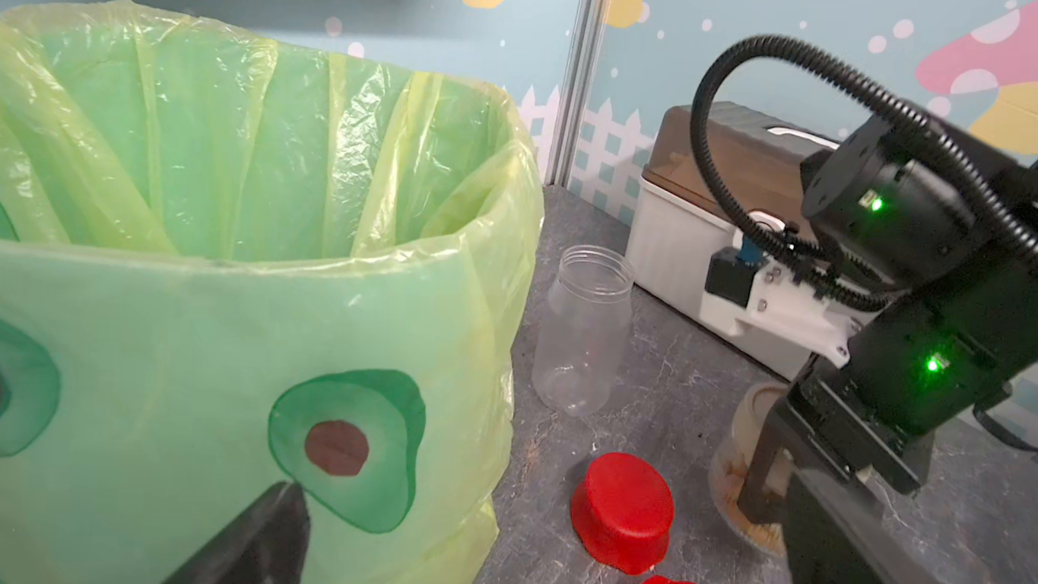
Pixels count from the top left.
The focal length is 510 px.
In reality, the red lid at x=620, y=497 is 65 mm wide.
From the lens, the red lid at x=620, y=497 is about 351 mm away.
